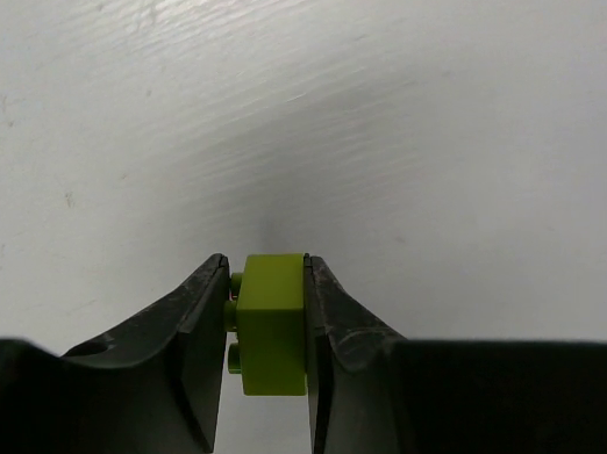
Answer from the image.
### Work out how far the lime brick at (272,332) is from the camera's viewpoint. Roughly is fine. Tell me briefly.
Estimated at 13 centimeters.

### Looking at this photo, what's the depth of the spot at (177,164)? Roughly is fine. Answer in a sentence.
I'd say 19 centimeters.

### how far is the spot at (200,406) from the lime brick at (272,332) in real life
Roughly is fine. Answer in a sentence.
They're about 4 centimeters apart.

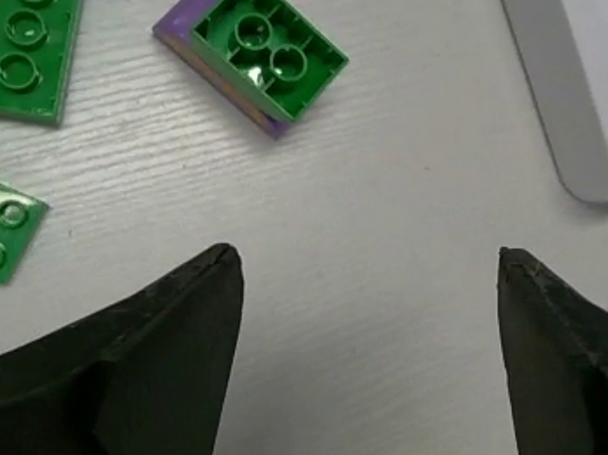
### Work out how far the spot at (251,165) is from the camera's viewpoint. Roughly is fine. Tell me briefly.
Estimated at 28 centimeters.

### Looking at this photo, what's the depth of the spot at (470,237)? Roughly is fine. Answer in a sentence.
I'd say 30 centimeters.

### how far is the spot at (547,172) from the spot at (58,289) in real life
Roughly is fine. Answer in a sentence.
They're about 21 centimeters apart.

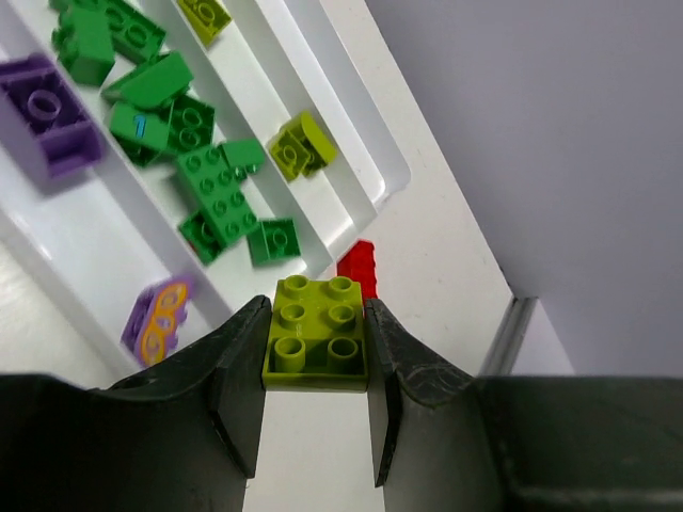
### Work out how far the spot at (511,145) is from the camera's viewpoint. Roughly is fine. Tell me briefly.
Estimated at 58 centimeters.

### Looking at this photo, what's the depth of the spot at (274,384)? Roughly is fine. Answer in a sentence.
I'd say 12 centimeters.

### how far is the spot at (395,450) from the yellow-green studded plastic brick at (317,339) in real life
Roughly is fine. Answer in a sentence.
They're about 7 centimeters apart.

